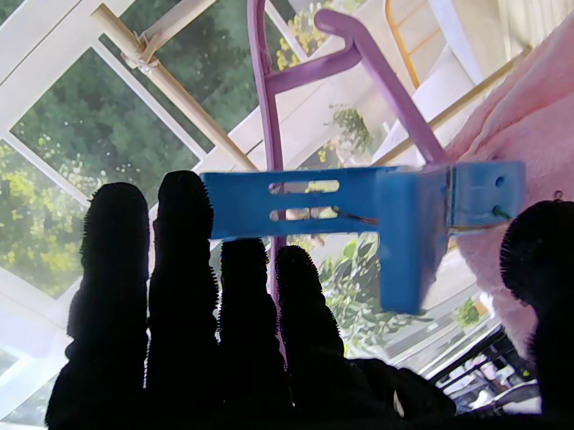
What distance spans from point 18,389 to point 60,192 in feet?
1.486

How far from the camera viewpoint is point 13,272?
51.3cm

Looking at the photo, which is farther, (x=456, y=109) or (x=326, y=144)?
(x=326, y=144)

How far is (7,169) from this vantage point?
0.458 meters

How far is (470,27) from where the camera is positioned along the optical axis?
487 mm

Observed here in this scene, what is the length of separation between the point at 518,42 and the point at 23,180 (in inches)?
27.87

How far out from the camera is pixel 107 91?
18.19 inches

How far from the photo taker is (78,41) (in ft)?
1.417

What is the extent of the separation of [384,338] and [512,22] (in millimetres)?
699

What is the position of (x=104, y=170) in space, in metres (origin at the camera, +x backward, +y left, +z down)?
(-0.498, 0.292, -0.071)

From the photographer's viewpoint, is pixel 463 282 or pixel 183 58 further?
pixel 463 282

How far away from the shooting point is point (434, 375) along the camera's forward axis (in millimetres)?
953

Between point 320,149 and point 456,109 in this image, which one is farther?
point 320,149

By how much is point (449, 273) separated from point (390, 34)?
0.546 m

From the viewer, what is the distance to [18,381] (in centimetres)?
60.5

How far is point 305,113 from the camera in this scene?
1.841ft

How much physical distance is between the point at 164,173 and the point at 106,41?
0.668 feet

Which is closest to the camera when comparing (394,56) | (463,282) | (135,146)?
(135,146)

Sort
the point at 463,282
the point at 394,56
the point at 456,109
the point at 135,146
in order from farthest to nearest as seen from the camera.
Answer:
the point at 463,282 > the point at 394,56 > the point at 135,146 > the point at 456,109

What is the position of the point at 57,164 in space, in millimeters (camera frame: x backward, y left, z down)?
(-475, 356, -78)

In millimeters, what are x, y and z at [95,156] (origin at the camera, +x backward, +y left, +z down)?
(-487, 299, -92)

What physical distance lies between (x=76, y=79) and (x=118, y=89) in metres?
0.058

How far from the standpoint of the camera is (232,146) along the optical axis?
1.115 feet
